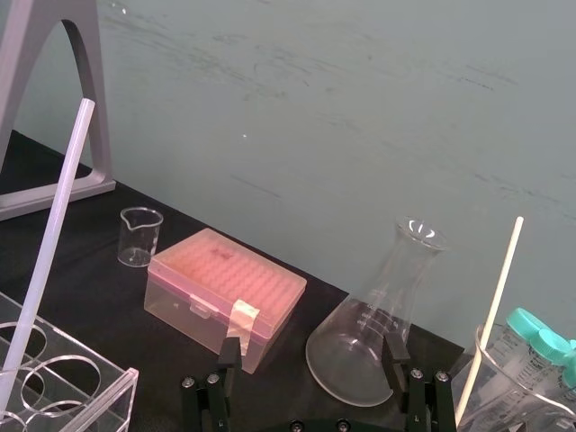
The range from the camera to the spot at 240,109 is 26.7 in.
The spot at 451,224 sits 24.7 in from the camera.
The camera sees the spot at 495,354 at a depth of 10.8 in.
Looking through the camera, the spot at 95,251 is about 14.0 in away.
The camera sees the spot at 132,87 at a depth of 29.1 in.
Of the two, the spot at 283,175 and the spot at 218,311, the farther is the spot at 283,175.
distance from the spot at 283,175 to the spot at 240,109 is roughly 6.0 in
